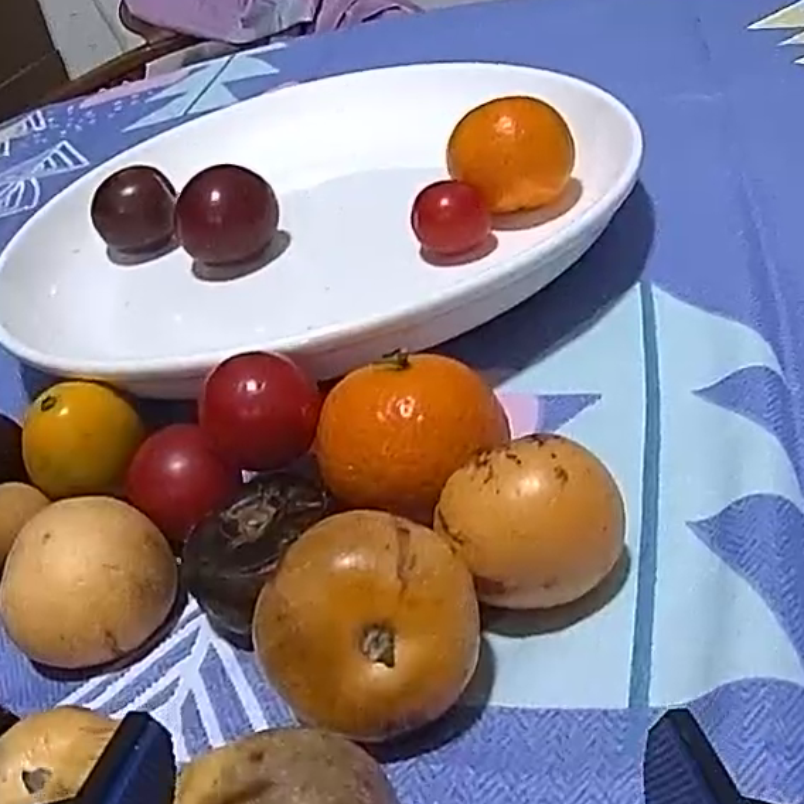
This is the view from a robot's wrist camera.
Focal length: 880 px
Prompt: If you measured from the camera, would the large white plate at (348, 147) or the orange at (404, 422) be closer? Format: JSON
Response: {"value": "orange"}

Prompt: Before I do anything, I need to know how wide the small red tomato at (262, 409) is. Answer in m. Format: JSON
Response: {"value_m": 0.031}

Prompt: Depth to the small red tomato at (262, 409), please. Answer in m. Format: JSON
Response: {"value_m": 0.206}

